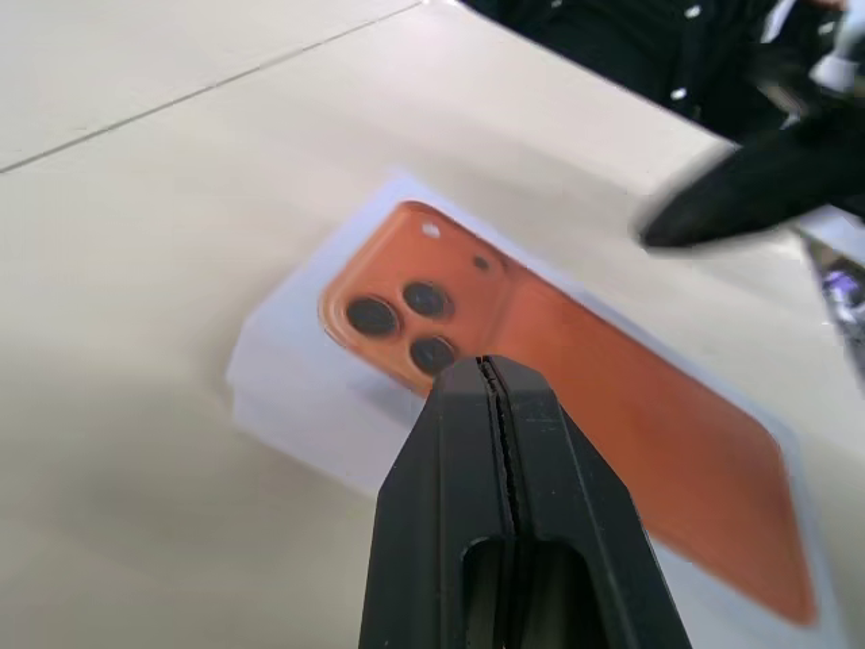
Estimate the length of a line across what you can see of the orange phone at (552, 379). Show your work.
Physical span ≈ 15.2 cm
Edge pixels: (356, 256), (799, 534)
Span in pixels = √((799 - 356)² + (534 - 256)²) = 523 px
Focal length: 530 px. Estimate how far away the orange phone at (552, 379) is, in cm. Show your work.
Distance from the camera = focal length × physical span / span in pixels = 530 × 15.2 / 523 = 15.4 cm
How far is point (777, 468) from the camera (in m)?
0.171
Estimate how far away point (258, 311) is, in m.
0.132
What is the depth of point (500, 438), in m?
0.069
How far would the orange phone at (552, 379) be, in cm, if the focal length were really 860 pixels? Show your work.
Distance from the camera = focal length × physical span / span in pixels = 860 × 15.2 / 523 = 25.0 cm
